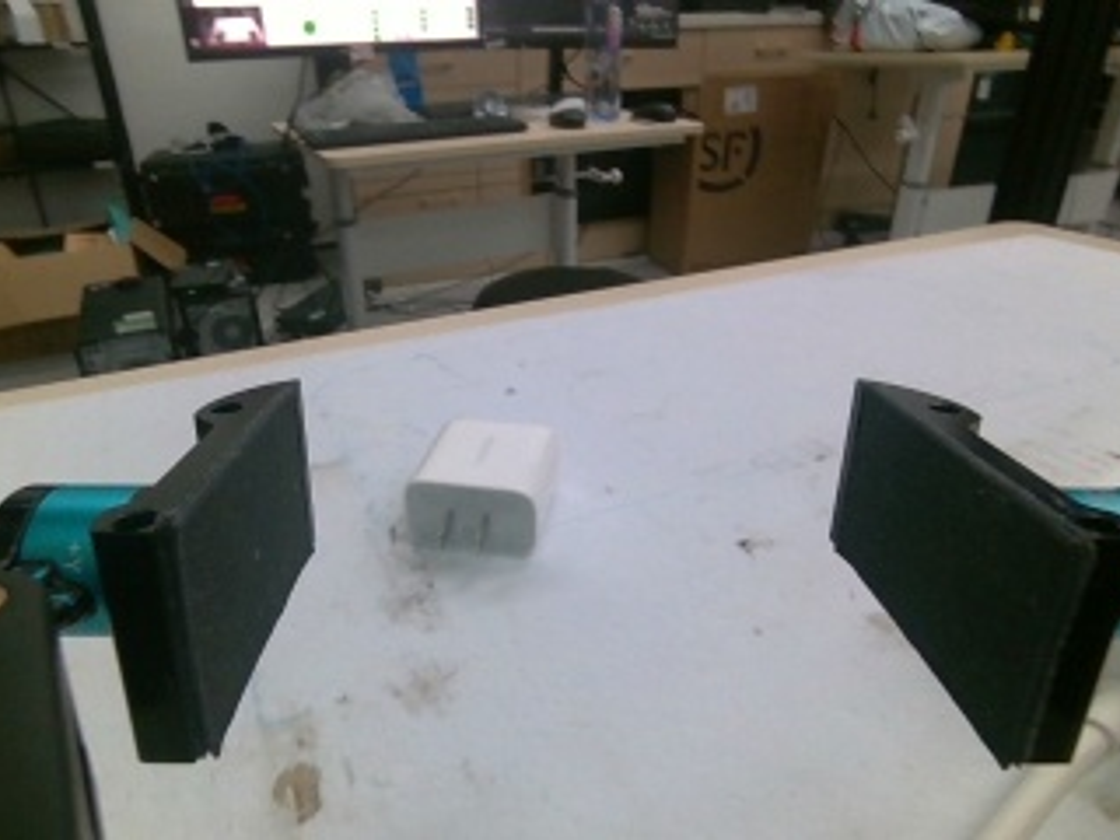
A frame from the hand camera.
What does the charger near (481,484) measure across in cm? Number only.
4.7
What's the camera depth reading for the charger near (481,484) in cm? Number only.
25.9
